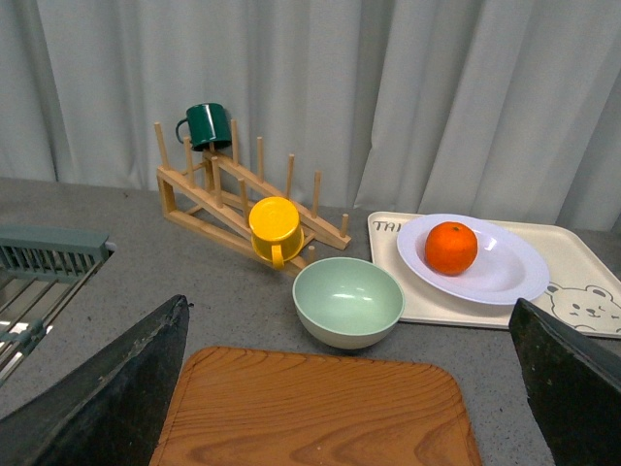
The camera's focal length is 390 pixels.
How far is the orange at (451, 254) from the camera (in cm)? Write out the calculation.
Physical size ≈ 8.0 cm
Edge pixels: (451, 221), (451, 275)
Apparent size = 275 - 221 = 54 px
Distance = focal length * physical size / apparent size = 390 * 8.0 / 54 = 57.8 cm
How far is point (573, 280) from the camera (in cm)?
61.6
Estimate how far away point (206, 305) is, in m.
0.524
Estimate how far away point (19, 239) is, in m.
0.617
